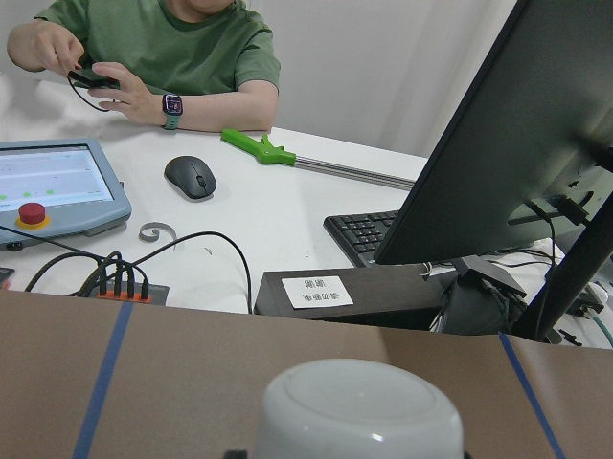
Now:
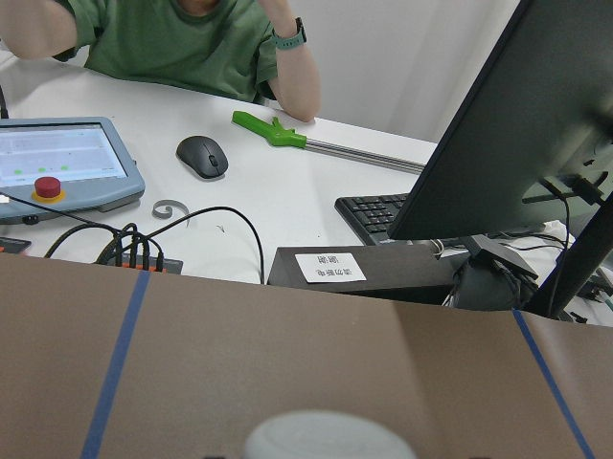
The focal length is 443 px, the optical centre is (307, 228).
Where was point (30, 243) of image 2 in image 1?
[13, 271]
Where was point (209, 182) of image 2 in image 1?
[197, 202]
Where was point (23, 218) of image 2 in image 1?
[7, 245]
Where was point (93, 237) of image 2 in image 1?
[77, 264]
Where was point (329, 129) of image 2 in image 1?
[318, 145]
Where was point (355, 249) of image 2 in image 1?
[343, 271]
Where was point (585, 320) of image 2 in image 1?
[574, 338]
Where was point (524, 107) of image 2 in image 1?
[506, 135]
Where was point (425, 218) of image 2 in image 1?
[411, 243]
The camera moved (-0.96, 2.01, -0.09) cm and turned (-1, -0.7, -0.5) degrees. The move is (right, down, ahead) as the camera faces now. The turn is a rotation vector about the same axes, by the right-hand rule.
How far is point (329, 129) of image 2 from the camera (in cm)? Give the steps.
Same point in image 1: (318, 145)
Lens distortion: small
Corrected for the turn = (318, 145) rotated by (1, 0.7, 0.5) degrees = (324, 137)
Parallax in y = 137 - 129 = 8 px, too small to triangulate
Depth by eye ≈ 102.4 cm
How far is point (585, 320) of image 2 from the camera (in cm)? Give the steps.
Same point in image 1: (574, 338)
Lens distortion: small
Corrected for the turn = (574, 338) rotated by (1, 0.7, 0.5) degrees = (579, 333)
Parallax in y = 333 - 320 = 13 px
Pixels from centre = 333 - 228 = 105 px
Depth = (focal length * move down - pixels from centre * move ahead) / parallax = (443 * 2.01 - 105 * (-0.09)) / 13 = (890.43 - (-9.45)) / 13 = 899.88 / 13 = 69.2 cm
